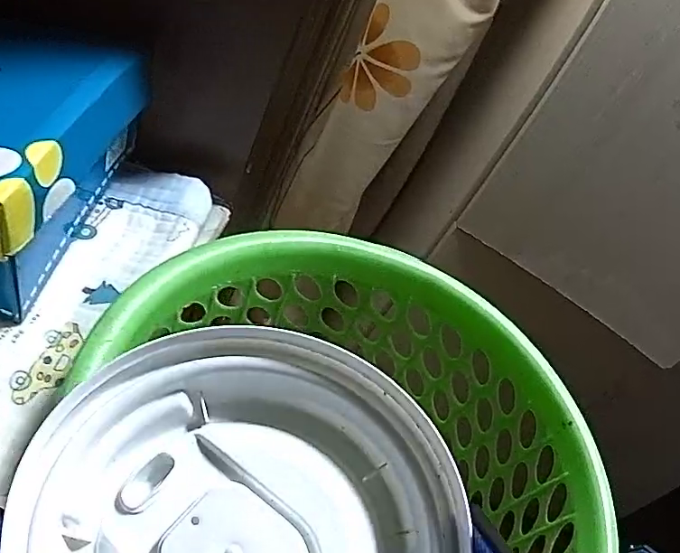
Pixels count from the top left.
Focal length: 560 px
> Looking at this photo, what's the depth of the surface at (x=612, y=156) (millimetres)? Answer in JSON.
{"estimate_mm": 510}
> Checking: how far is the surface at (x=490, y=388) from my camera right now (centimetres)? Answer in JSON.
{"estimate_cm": 31.7}
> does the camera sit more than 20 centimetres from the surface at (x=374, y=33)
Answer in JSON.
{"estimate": true}
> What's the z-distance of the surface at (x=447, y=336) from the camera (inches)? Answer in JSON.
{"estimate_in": 12.6}
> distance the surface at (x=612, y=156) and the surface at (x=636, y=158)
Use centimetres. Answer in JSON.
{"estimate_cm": 2.6}
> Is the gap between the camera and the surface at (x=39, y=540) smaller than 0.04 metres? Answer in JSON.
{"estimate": false}
